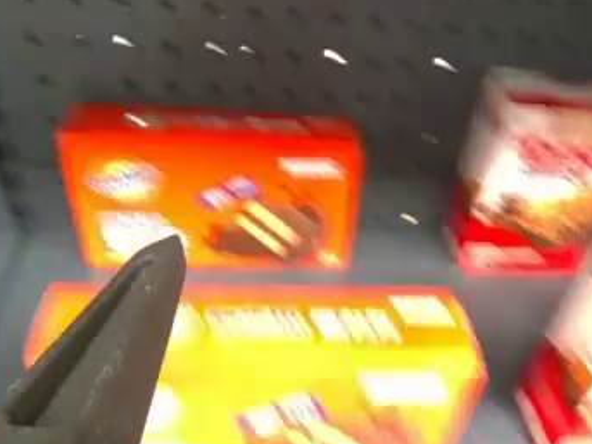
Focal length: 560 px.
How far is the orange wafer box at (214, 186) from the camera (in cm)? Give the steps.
Real span ≈ 19.4 cm
Opposite edges: (66, 185), (359, 187)
Span in pixels = √((359 − 66)² + (187 − 185)²) = 293 px
Depth = focal length × real span ÷ span in pixels = 560 × 19.4 ÷ 293 = 37.1 cm
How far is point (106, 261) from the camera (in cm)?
40.5
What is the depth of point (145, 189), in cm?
37.3
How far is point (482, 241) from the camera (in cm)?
45.7
